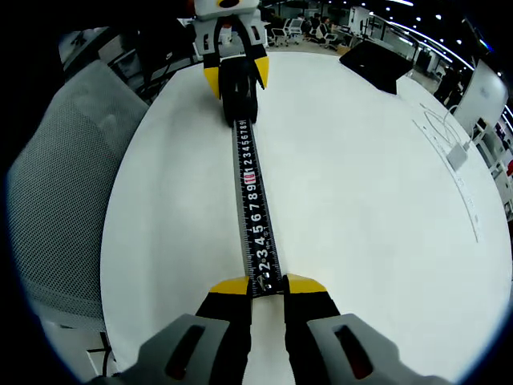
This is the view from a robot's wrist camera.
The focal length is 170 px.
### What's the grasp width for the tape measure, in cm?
2.5

